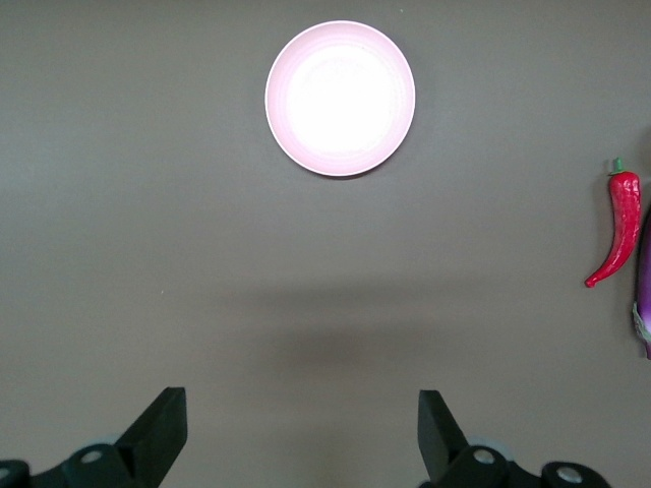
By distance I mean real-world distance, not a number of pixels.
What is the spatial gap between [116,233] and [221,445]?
361 millimetres

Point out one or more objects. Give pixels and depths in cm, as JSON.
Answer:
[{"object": "pink plate", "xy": [340, 99], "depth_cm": 53.1}]

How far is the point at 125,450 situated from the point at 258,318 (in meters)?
0.471

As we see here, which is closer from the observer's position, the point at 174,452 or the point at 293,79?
the point at 174,452

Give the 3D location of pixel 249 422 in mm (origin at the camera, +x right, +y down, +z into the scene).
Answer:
(-121, 266, 599)

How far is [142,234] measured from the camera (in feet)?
1.888

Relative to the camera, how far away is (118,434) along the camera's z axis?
615 mm

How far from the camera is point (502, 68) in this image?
0.519 m

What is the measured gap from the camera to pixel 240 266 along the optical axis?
57.2 cm

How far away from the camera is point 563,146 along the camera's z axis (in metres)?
0.527

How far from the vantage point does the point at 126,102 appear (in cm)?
55.4

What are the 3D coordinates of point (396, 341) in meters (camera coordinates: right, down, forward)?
(0.098, 0.134, 0.570)

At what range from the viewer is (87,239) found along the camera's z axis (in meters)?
0.582

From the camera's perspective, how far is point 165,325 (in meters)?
0.590

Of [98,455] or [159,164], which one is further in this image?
[159,164]

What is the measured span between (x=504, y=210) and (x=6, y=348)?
776mm

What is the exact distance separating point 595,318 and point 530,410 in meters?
0.161

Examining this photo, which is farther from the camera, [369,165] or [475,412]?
[475,412]
